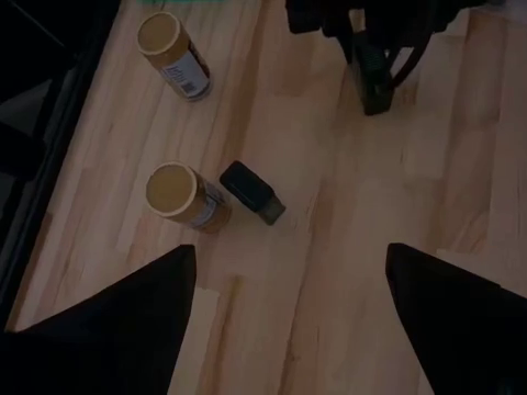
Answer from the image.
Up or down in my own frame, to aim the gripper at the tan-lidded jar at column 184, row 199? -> Down
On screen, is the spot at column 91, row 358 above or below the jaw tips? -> Below
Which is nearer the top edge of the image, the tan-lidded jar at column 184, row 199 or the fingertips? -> The tan-lidded jar at column 184, row 199
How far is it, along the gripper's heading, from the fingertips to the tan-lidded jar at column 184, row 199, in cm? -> Approximately 23.5 cm
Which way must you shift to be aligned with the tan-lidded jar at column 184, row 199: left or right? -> Left
